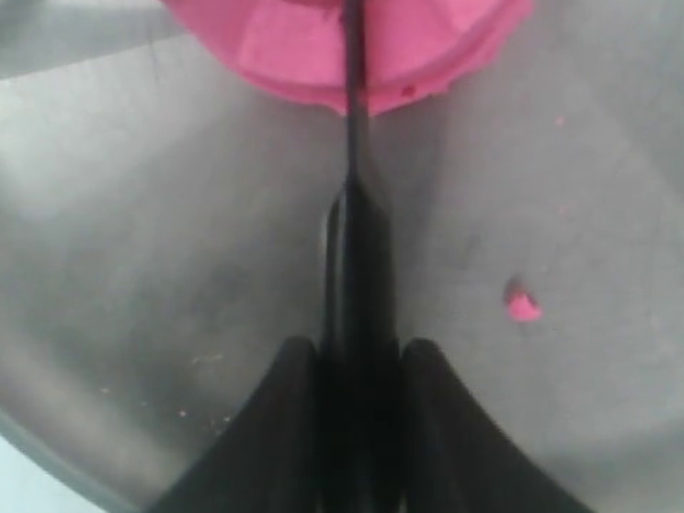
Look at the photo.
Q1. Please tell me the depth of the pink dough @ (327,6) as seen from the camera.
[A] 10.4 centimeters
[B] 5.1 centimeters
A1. [A] 10.4 centimeters

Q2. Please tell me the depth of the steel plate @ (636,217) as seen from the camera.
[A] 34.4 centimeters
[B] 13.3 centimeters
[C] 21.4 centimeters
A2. [B] 13.3 centimeters

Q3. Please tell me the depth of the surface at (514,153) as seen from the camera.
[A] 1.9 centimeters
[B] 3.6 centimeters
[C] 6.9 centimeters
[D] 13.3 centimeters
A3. [D] 13.3 centimeters

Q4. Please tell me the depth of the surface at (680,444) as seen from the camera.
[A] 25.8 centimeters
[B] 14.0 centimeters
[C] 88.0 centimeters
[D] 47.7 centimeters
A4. [B] 14.0 centimeters

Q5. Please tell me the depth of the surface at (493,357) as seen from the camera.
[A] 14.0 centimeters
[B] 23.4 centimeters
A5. [A] 14.0 centimeters

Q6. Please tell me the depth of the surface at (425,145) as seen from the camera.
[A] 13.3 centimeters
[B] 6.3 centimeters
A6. [A] 13.3 centimeters

